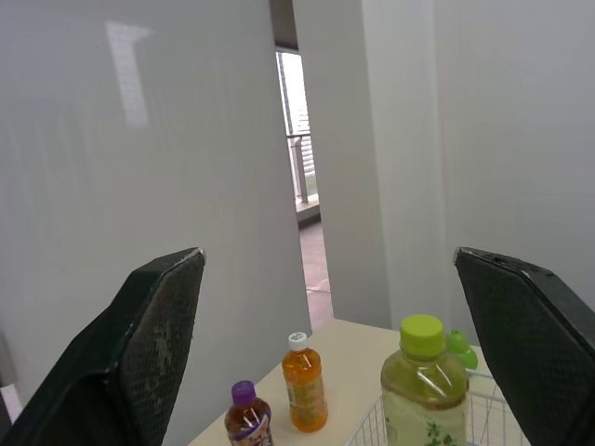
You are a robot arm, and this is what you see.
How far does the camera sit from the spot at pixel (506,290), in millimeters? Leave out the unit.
78

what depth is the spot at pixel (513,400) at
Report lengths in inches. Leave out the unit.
3.0

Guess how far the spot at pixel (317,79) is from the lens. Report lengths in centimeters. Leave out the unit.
89.2

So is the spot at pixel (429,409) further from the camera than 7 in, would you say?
yep

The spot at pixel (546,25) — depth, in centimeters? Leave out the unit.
76.8

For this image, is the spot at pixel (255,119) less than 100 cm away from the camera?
yep

